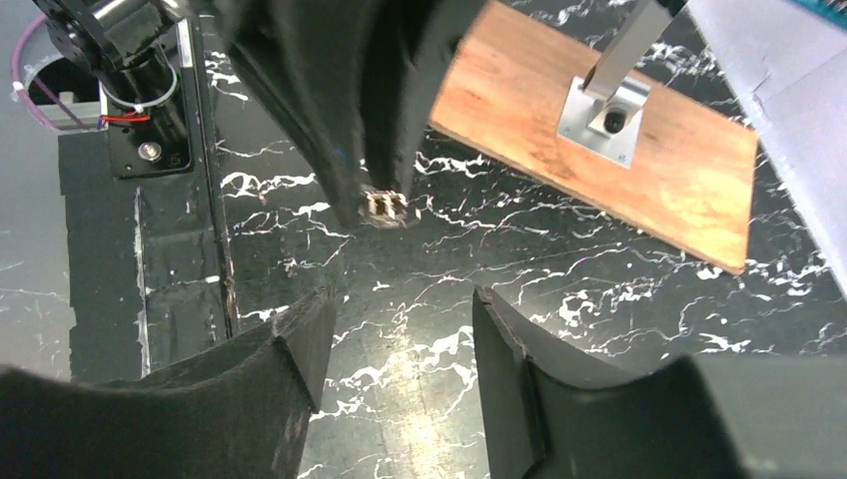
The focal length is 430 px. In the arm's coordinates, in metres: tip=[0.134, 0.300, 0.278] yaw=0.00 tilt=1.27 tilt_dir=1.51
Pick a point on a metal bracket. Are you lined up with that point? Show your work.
Metal bracket: pixel (607, 95)
Where the gripper would land if it went straight down: (361, 374)
Error right in the picture: about 0.252 m
Error up in the picture: about 0.288 m
Picture right, in the arm's axes = (cos(yaw), sin(yaw)) = (cos(0.00), sin(0.00)) = (1.000, 0.000)
Picture up, in the arm's axes = (-sin(yaw), cos(yaw)) = (0.000, 1.000)
Move = error right * picture right + error up * picture up = 0.252 * (1.000, 0.000) + 0.288 * (0.000, 1.000) = (0.252, 0.288) m
Target = tip + move = (0.134, 0.300) + (0.252, 0.288) = (0.386, 0.588) m
Length of the move = sqrt(0.252^2 + 0.288^2) = 0.383 m
Lined up (within 0.02 m)? 0.383 >= 0.02, so no
